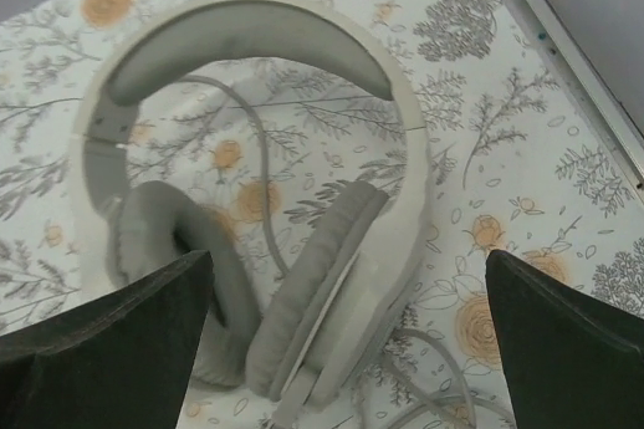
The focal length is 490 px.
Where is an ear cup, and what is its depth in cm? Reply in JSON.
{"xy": [295, 307], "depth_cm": 20.1}
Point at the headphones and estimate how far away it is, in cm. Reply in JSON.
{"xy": [331, 318], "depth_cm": 20.6}
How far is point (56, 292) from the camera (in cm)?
31.5
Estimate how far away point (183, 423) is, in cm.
28.5
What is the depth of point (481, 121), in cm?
30.8
